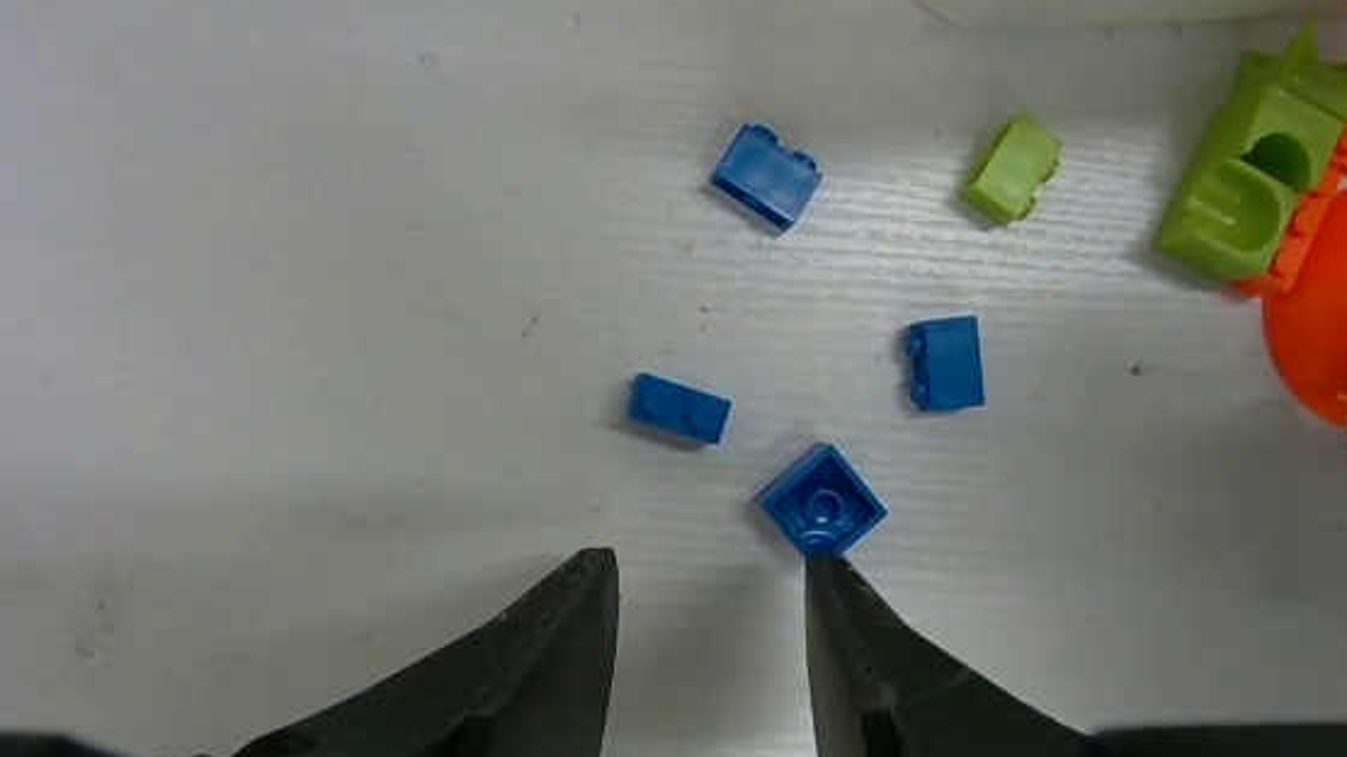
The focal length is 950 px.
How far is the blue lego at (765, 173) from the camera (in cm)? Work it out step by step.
Real size ≈ 1.5 cm
Endpoints: (729, 149), (806, 201)
Apparent size = √((806 - 729)² + (201 - 149)²) = 93 px
Distance = focal length · real size / apparent size = 950 · 1.5 / 93 = 15.3 cm
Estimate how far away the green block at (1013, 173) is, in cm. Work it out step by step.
Real size ≈ 1.7 cm
Endpoints: (986, 214), (1042, 130)
Apparent size = √((1042 - 986)² + (214 - 130)²) = 101 px
Distance = focal length · real size / apparent size = 950 · 1.7 / 101 = 16.0 cm
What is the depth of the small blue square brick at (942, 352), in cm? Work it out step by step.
Real size ≈ 1.5 cm
Endpoints: (939, 321), (948, 408)
Apparent size = √((948 - 939)² + (408 - 321)²) = 87 px
Distance = focal length · real size / apparent size = 950 · 1.5 / 87 = 16.4 cm
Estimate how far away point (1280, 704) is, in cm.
18.6
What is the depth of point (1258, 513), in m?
0.18
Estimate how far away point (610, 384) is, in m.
0.16
